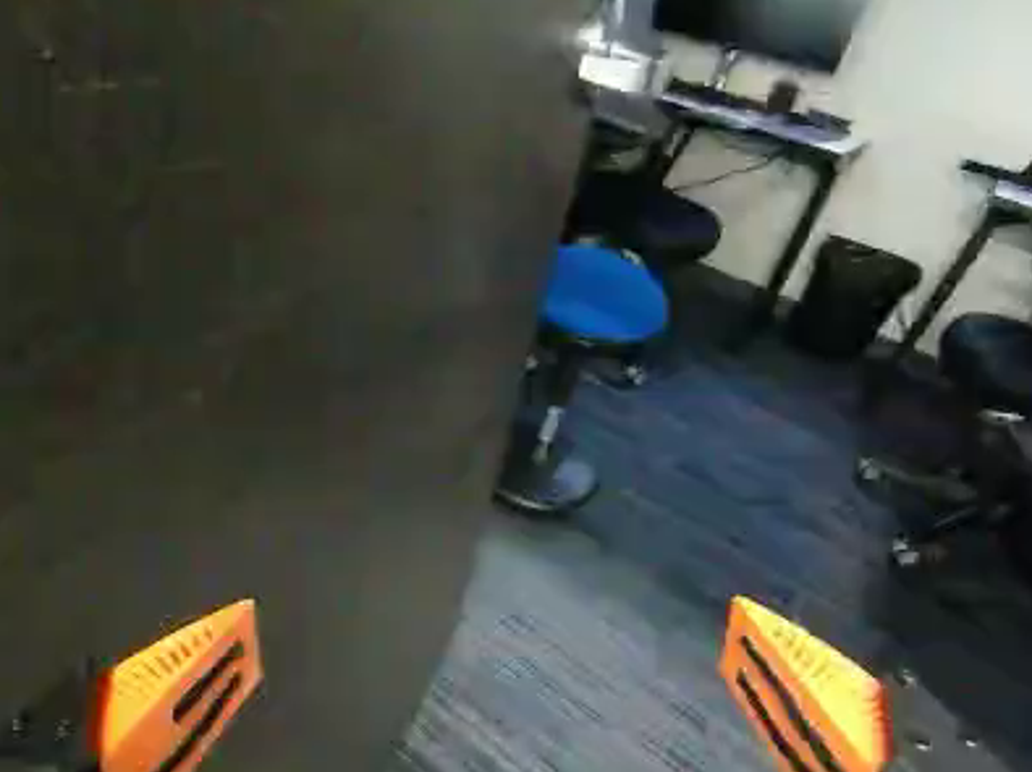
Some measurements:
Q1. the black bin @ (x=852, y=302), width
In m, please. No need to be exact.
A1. Best guess: 0.33 m.

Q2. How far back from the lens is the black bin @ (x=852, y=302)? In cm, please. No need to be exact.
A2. It's about 240 cm away.

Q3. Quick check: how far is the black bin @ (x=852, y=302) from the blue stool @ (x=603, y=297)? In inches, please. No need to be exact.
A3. approx 66 in

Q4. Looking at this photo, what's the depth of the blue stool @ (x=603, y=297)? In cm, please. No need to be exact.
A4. Close to 126 cm.

